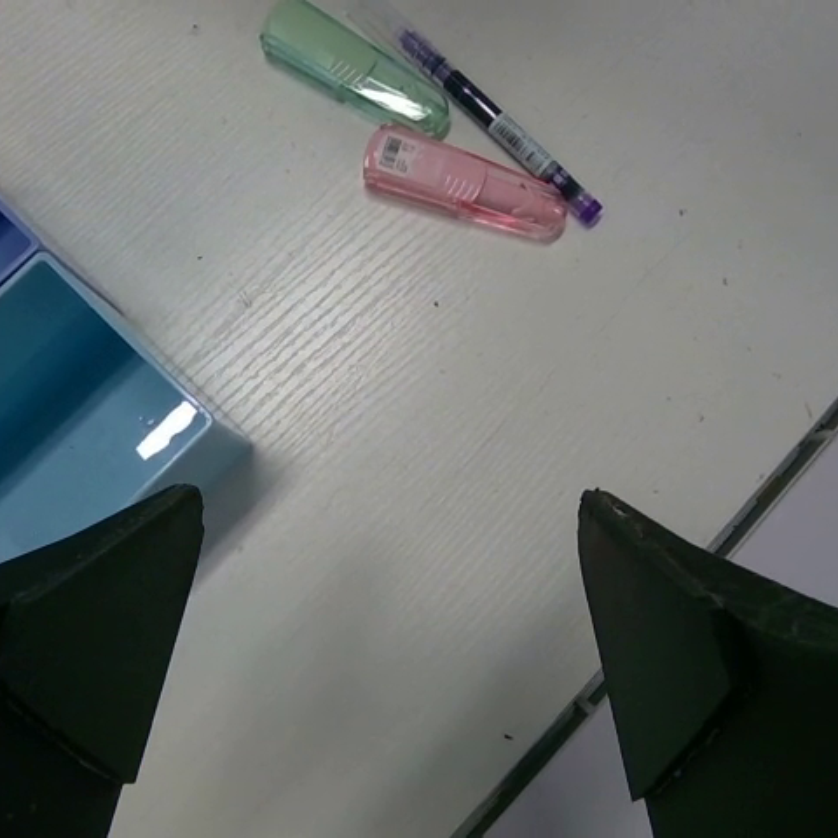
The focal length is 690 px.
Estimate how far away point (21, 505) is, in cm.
25.7
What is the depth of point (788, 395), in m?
0.285
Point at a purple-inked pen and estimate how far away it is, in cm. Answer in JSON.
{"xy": [430, 56], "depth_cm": 28.8}
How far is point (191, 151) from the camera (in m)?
0.283
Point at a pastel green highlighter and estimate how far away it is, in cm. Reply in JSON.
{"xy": [306, 39], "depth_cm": 28.0}
